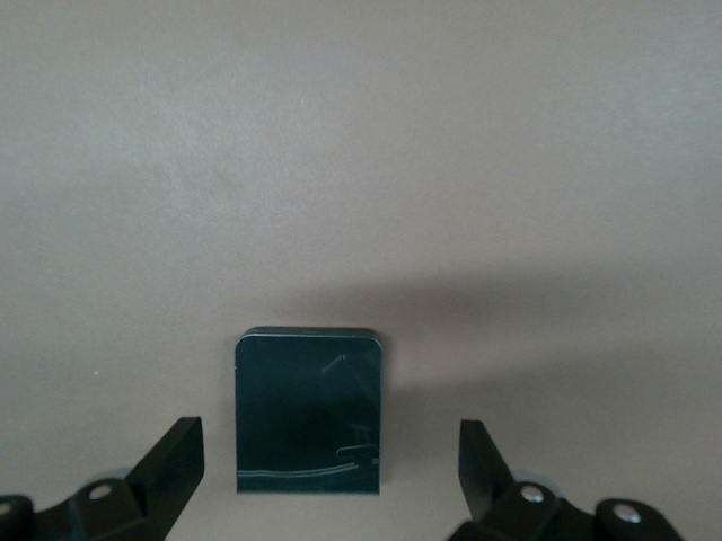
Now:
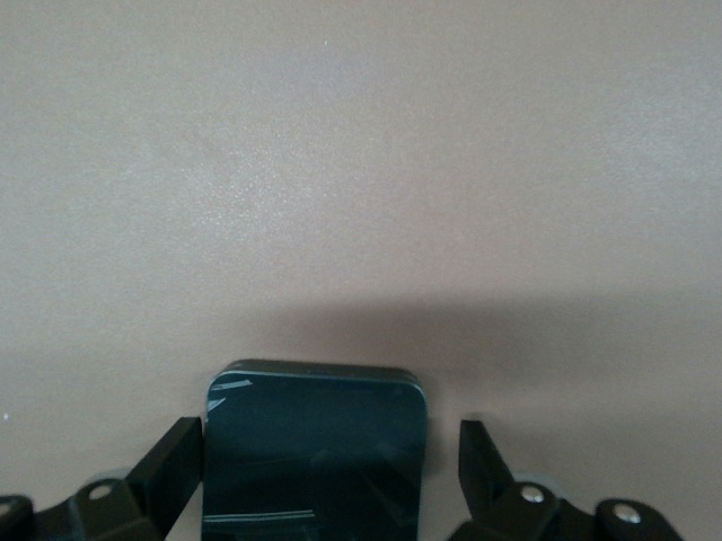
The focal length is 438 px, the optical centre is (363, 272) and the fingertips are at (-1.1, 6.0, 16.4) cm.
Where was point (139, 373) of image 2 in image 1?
[183, 340]
